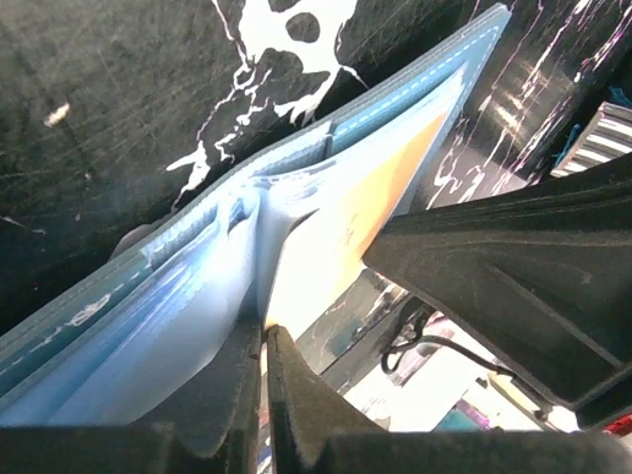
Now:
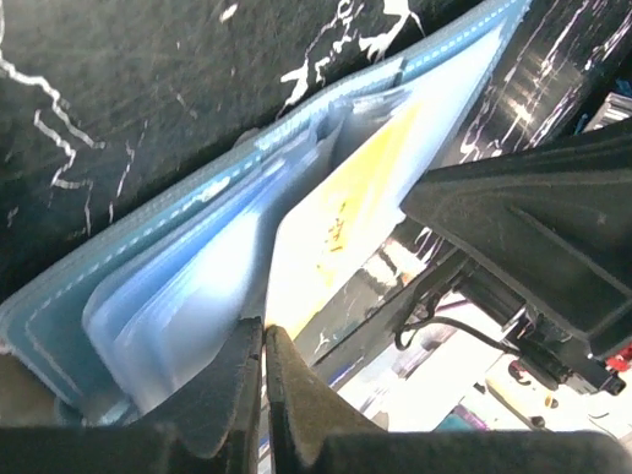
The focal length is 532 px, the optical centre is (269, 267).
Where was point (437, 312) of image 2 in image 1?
[427, 330]
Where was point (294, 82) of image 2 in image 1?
[189, 167]
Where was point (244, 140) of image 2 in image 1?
[127, 245]
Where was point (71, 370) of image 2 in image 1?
out of view
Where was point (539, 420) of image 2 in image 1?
[542, 414]
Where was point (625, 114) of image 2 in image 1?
[620, 125]
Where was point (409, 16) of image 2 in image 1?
[341, 70]
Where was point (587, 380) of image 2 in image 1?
hidden
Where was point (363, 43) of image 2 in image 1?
[280, 109]
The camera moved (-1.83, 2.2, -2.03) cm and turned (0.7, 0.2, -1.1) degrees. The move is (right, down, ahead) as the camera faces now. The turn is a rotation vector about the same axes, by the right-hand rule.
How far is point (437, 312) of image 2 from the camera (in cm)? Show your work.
Same point in image 1: (427, 330)
Lens distortion: small
Corrected for the turn = (427, 330) rotated by (-0.7, -0.2, 1.1) degrees = (424, 340)
Disparity in y = 340 - 312 = 28 px
Pixels from centre = 340 - 267 = 73 px
Depth = (focal length * move down - pixels from centre * move ahead) / disparity = (532 * 2.2 - 73 * (-2.03)) / 28 = (1170.4 - (-148.19)) / 28 = 1318.59 / 28 = 47.1 cm
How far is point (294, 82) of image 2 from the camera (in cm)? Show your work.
Same point in image 1: (189, 167)
Lens distortion: small
Corrected for the turn = (189, 167) rotated by (-0.7, -0.2, 1.1) degrees = (189, 172)
Disparity in x = 189 - 294 = -105 px
Pixels from centre = 189 - 269 = -80 px
Depth = (focal length * move right - pixels from centre * move ahead) / disparity = (532 * (-1.83) - (-80) * (-2.03)) / (-105) = (-973.56 - 162.4) / (-105) = -1135.96 / (-105) = 10.8 cm
